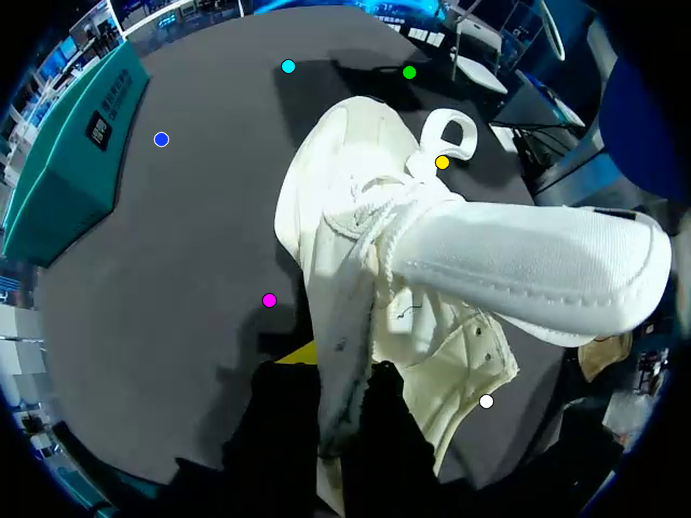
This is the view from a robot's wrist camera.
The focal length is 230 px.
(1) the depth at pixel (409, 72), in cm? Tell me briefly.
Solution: 29.2cm or so.
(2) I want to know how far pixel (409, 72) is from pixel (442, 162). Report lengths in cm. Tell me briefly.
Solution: ~21.5cm
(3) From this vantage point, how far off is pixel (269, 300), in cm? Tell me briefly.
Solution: Close to 19.7cm.
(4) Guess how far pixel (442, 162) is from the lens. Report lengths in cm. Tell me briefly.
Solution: Approximately 24.9cm.
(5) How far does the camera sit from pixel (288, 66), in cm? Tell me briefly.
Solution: That's 26.8cm.
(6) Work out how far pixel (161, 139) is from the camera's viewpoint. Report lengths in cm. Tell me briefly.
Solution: 22.1cm from the camera.
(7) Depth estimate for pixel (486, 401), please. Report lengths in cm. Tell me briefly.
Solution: It's 19.2cm away.
